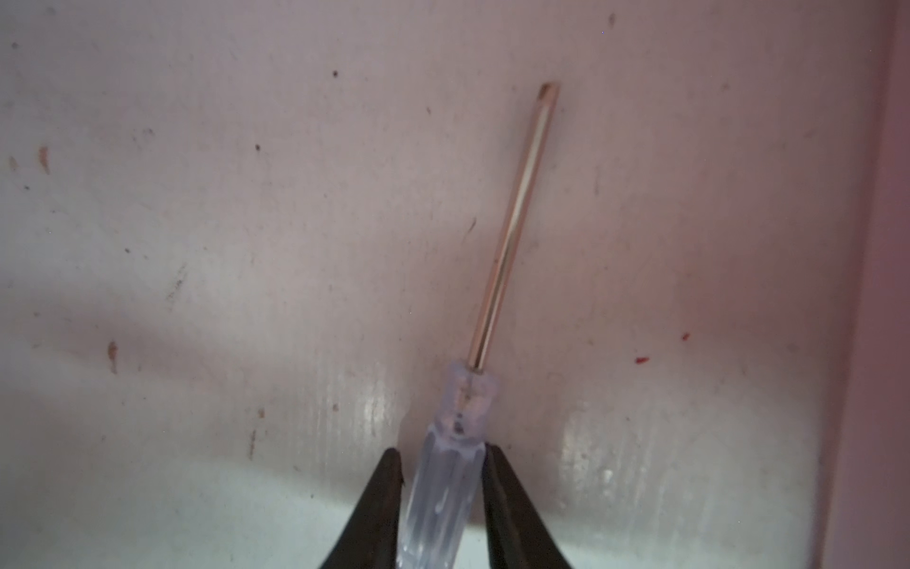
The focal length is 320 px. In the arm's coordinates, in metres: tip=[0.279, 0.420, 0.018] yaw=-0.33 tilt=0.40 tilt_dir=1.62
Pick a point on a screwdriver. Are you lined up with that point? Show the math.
Screwdriver: pixel (450, 463)
Spot straight below the gripper: (433, 465)
Error right in the image ≈ 0.005 m
Error up in the image ≈ 0.002 m
Image right, in the arm's axes = (cos(yaw), sin(yaw)) = (cos(-0.33), sin(-0.33)) = (0.946, -0.324)
Image up, in the arm's axes = (-sin(yaw), cos(yaw)) = (0.324, 0.946)
Move = error right × image right + error up × image up = 0.005 × (0.946, -0.324) + 0.002 × (0.324, 0.946) = (0.005, 0.000) m
New position = tip + move = (0.279, 0.420) + (0.005, 0.000) = (0.284, 0.420) m
Distance to move = √(0.005² + 0.000²) = 0.005 m
Lined up (within 0.02 m)? 0.005 < 0.02, so yes
